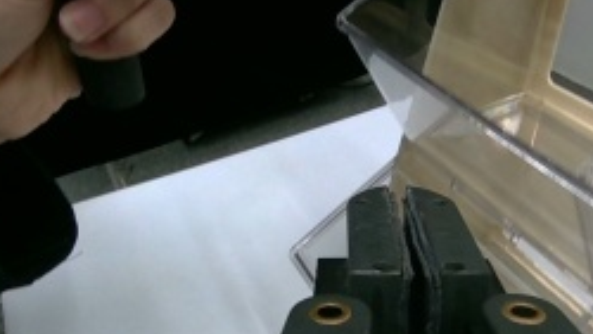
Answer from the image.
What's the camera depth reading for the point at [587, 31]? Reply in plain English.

It's about 10.1 inches away.

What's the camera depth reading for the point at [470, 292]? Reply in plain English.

It's about 2.8 inches away.

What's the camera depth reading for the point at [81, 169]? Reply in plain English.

It's about 60.7 inches away.

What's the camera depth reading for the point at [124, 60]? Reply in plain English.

It's about 8.3 inches away.

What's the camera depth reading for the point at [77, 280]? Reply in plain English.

It's about 15.4 inches away.

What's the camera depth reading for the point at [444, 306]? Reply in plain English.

It's about 2.8 inches away.

